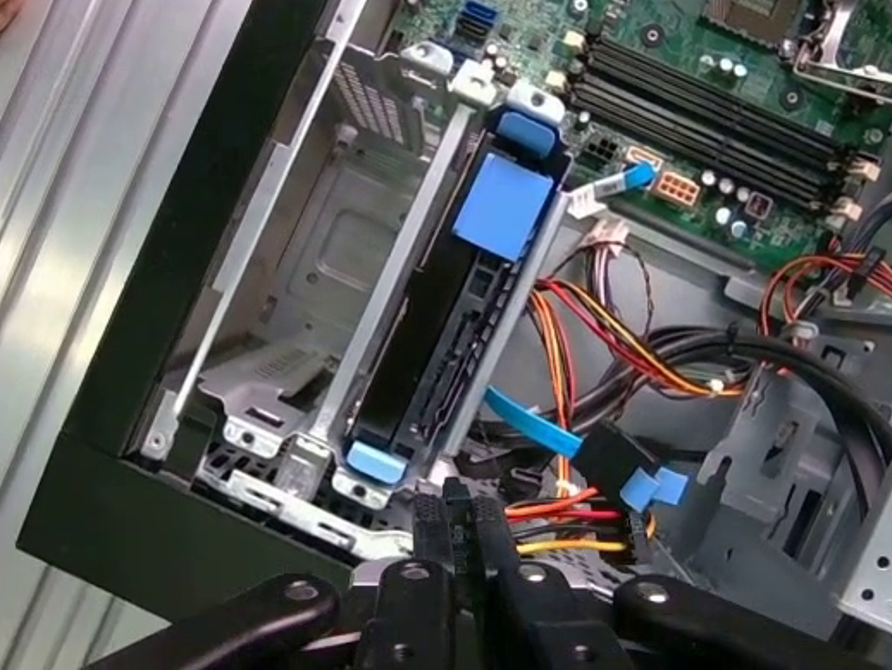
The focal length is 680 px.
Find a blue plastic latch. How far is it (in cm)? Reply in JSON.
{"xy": [371, 462], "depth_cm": 19.4}
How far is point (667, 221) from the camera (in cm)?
34.3
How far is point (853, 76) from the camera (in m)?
0.330
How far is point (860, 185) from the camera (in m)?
0.327
